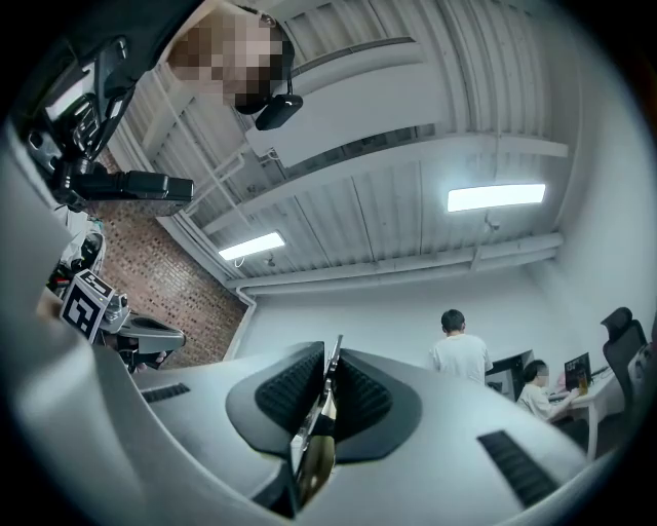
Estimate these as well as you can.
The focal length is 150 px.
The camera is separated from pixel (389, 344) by 1.80 meters.
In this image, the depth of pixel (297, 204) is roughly 1.89 meters.
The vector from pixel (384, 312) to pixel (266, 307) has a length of 2.26 meters.
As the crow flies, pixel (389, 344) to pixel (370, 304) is 0.66 meters.
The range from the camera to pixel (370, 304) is 2.28 meters.
